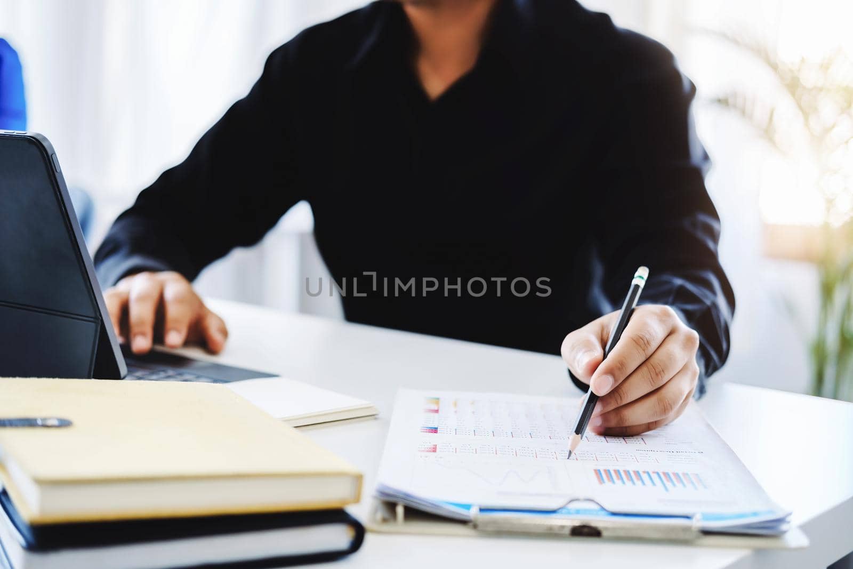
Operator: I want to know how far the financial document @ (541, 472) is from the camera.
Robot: 25.7 inches
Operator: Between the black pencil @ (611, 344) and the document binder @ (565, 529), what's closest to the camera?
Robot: the document binder
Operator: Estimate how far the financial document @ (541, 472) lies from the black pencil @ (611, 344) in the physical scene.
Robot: 5.1 inches
